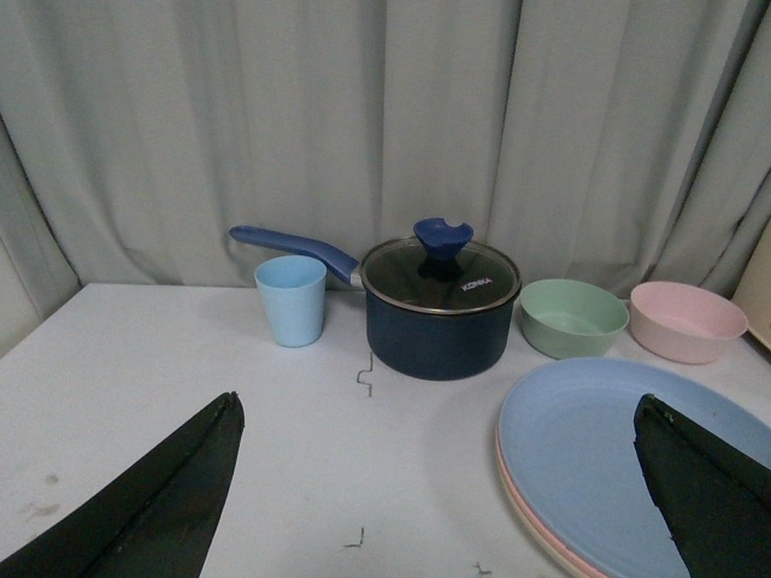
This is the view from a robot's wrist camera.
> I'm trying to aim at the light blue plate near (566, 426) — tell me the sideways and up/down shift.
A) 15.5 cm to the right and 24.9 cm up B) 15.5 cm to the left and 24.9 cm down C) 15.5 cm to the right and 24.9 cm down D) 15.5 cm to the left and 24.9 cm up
C
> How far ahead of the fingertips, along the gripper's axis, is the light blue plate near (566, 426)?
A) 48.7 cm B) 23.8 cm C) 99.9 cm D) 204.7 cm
B
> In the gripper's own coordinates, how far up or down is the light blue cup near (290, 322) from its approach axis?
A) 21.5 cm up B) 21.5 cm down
B
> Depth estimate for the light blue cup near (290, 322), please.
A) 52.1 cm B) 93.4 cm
A
